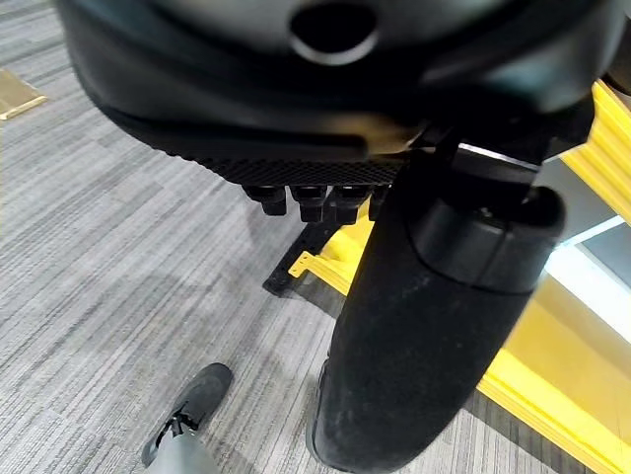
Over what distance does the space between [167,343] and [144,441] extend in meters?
0.151

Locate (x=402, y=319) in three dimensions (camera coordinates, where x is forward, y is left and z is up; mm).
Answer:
(66, -17, -15)

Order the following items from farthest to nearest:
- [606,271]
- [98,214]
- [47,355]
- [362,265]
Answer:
[606,271] > [98,214] > [47,355] > [362,265]

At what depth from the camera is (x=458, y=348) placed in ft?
0.220

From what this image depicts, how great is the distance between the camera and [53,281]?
0.511 m

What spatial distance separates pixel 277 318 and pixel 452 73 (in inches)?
25.22

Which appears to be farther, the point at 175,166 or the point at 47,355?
the point at 175,166

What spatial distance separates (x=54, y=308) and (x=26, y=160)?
314 mm

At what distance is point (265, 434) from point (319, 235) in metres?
0.377

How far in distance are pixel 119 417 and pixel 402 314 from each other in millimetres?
589

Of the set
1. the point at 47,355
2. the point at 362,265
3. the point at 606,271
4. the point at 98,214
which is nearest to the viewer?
the point at 362,265

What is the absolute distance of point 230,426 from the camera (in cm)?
53.2

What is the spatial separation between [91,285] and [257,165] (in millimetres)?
613

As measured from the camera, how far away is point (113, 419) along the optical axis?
471 mm

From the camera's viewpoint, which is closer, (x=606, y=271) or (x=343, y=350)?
(x=343, y=350)

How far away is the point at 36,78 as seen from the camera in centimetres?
65.6

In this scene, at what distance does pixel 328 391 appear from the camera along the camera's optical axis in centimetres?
8.7

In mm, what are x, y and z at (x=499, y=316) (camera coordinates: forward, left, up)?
(62, -36, -13)

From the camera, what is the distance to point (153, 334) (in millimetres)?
540

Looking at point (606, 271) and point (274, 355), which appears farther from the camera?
point (606, 271)

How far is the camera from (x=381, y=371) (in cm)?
7.5

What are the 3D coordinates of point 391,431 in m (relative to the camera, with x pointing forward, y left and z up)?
(0.082, -0.017, -0.048)

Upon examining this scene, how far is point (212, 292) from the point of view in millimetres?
615
